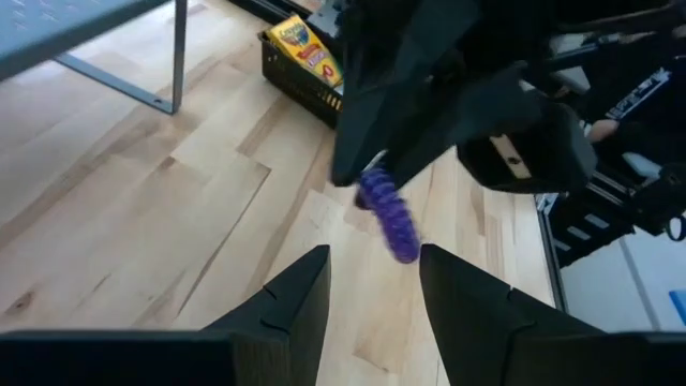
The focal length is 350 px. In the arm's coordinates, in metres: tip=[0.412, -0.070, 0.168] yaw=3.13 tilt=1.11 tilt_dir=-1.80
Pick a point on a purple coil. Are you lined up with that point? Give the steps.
Purple coil: pixel (382, 198)
Going straight down, the gripper lands at: (256, 384)
Offset right in the image ≈ 0.002 m
Offset up in the image ≈ 0.022 m
Image right, in the arm's axes = (cos(yaw), sin(yaw)) = (cos(3.13), sin(3.13)) = (-1.000, 0.012)
Image up, in the arm's axes = (-sin(yaw), cos(yaw)) = (-0.012, -1.000)
Move = offset right × image right + offset up × image up = 0.002 × (-1.000, 0.012) + 0.022 × (-0.012, -1.000) = (-0.002, -0.022) m
Target = tip + move = (0.412, -0.070) + (-0.002, -0.022) = (0.410, -0.092) m
Distance to move = √((-0.002)² + (-0.022)²) = 0.022 m
Lined up (within 0.02 m)? 0.022 ≥ 0.02, so no
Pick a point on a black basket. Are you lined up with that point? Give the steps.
Black basket: pixel (289, 76)
Going straight down, the gripper lands at: (256, 384)
Offset right in the image ≈ -0.023 m, ignoring height (the point only appears right of the landing spot because of the viewpoint)
Offset up in the image ≈ 0.331 m
Image right, in the arm's axes = (cos(yaw), sin(yaw)) = (cos(3.13), sin(3.13)) = (-1.000, 0.012)
Image up, in the arm's axes = (-sin(yaw), cos(yaw)) = (-0.012, -1.000)
Move = offset right × image right + offset up × image up = -0.023 × (-1.000, 0.012) + 0.331 × (-0.012, -1.000) = (0.019, -0.331) m
Target = tip + move = (0.412, -0.070) + (0.019, -0.331) = (0.431, -0.401) m
Distance to move = √(0.019² + (-0.331)²) = 0.332 m
Lined up (within 0.02 m)? 0.332 ≥ 0.02, so no
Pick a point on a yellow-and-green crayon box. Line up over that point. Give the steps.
Yellow-and-green crayon box: pixel (292, 35)
Going straight down, the gripper lands at: (256, 384)
Offset right in the image ≈ -0.034 m, ignoring height (the point only appears right of the landing spot because of the viewpoint)
Offset up in the image ≈ 0.369 m
Image right, in the arm's axes = (cos(yaw), sin(yaw)) = (cos(3.13), sin(3.13)) = (-1.000, 0.012)
Image up, in the arm's axes = (-sin(yaw), cos(yaw)) = (-0.012, -1.000)
Move = offset right × image right + offset up × image up = -0.034 × (-1.000, 0.012) + 0.369 × (-0.012, -1.000) = (0.030, -0.369) m
Target = tip + move = (0.412, -0.070) + (0.030, -0.369) = (0.442, -0.439) m
Distance to move = √(0.030² + (-0.369)²) = 0.370 m
Already lined up (within 0.02 m)? 0.370 ≥ 0.02, so no
